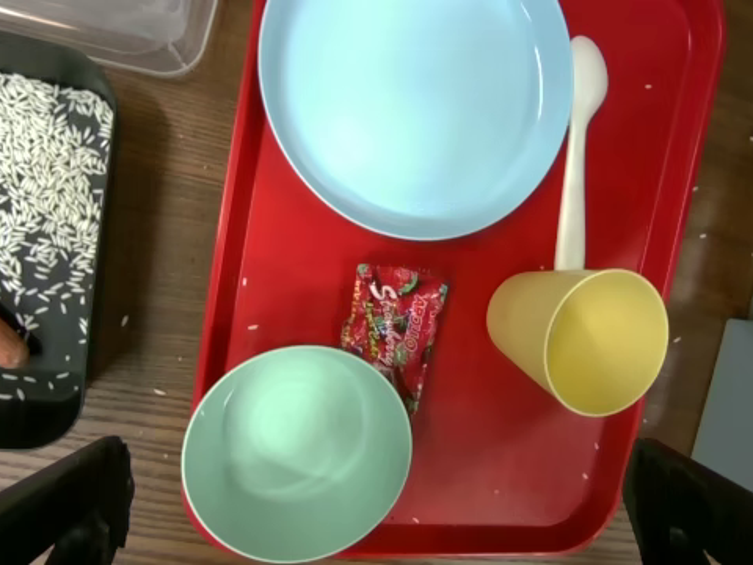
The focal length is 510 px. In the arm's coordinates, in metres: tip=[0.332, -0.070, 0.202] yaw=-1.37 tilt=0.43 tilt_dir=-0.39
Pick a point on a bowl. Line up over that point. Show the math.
Bowl: at (298, 438)
Going straight down, the gripper lands at: (290, 305)
Error right in the image ≈ 0.004 m
Error up in the image ≈ -0.081 m
Image right, in the arm's axes = (cos(yaw), sin(yaw)) = (cos(-1.37), sin(-1.37)) = (0.199, -0.980)
Image up, in the arm's axes = (-sin(yaw), cos(yaw)) = (0.980, 0.199)
Move = error right × image right + error up × image up = 0.004 × (0.199, -0.980) + (-0.081) × (0.980, 0.199) = (-0.079, -0.020) m
New position = tip + move = (0.332, -0.070) + (-0.079, -0.020) = (0.253, -0.090) m
Length of the move = √((-0.079)² + (-0.020)²) = 0.081 m
Lined up before the move (within 0.02 m)? 0.081 ≥ 0.02, so no
